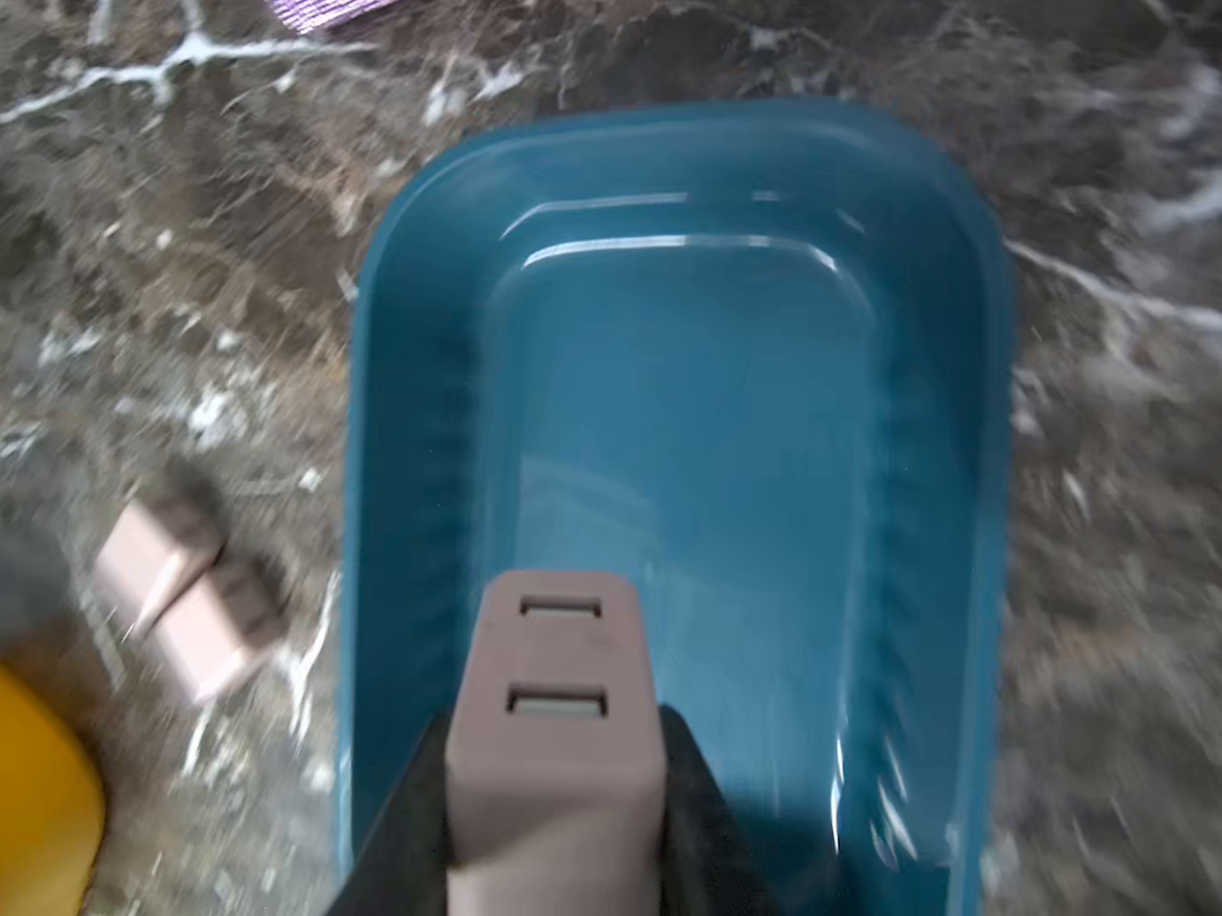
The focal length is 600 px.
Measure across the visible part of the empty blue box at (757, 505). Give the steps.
Physical span ≈ 17.0 cm
Opposite edges: (345, 488), (1005, 516)
Span in the image = √((1005 − 345)² + (516 − 488)²) = 661 px
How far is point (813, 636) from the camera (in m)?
0.20
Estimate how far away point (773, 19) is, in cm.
20.2
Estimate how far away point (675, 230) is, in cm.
20.9
